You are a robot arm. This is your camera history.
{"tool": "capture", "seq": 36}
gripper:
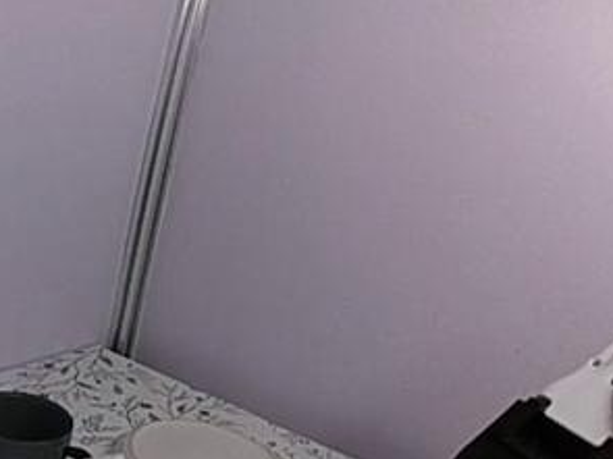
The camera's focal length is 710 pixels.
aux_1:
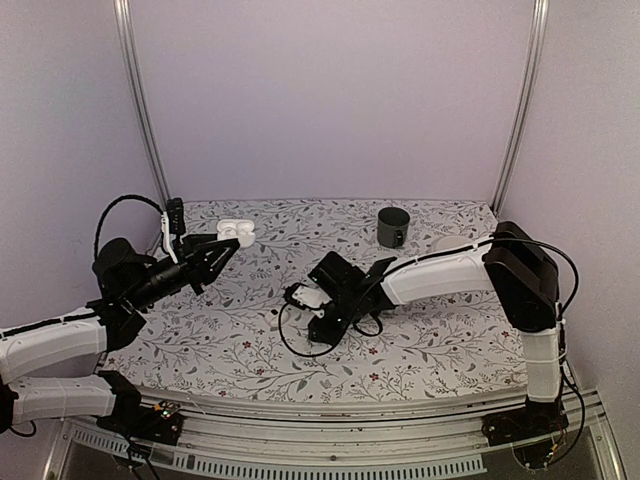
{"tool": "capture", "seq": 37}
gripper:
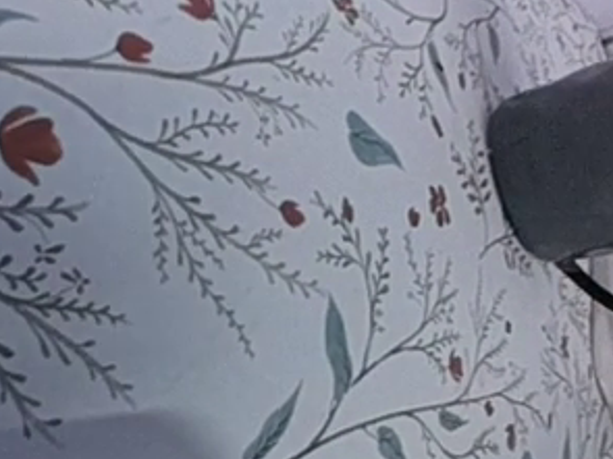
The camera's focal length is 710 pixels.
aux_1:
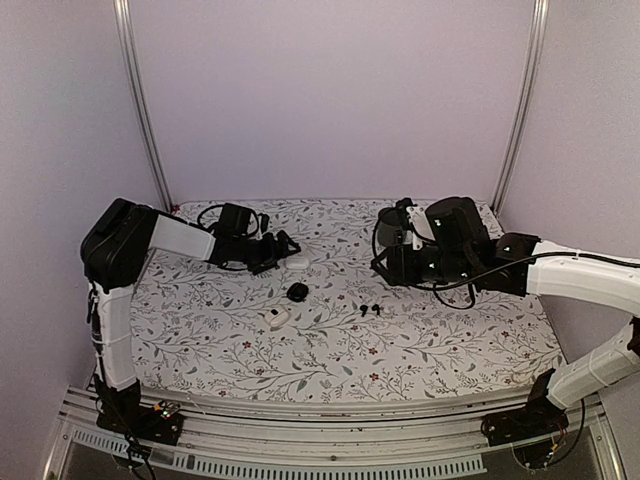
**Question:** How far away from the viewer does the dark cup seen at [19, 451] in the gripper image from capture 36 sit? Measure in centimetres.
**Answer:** 49.5 cm

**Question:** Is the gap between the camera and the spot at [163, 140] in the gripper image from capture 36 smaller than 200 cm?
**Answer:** Yes

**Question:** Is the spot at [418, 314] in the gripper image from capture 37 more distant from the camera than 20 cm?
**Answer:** Yes

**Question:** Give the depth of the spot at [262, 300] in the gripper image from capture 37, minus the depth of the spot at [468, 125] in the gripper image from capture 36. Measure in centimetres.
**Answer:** -65.1 cm

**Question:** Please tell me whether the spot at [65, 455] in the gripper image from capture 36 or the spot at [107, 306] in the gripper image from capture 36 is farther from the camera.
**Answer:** The spot at [107, 306] in the gripper image from capture 36

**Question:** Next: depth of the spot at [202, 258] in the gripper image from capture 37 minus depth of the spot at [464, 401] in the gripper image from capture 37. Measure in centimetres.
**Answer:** -8.8 cm

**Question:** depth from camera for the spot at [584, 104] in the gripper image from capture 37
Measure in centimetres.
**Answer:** 29.4 cm

